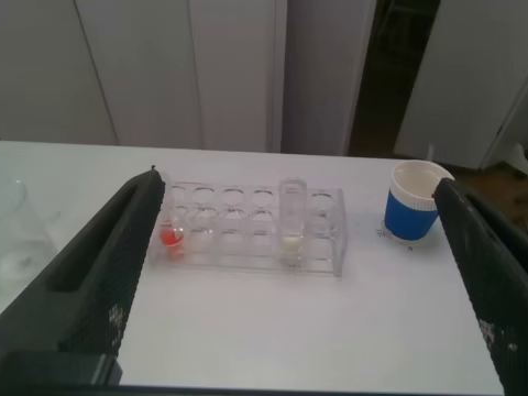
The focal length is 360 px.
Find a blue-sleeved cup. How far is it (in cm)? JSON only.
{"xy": [417, 175], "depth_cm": 45.2}
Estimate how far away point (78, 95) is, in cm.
137.9
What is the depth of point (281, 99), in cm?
113.1
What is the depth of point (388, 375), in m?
0.35
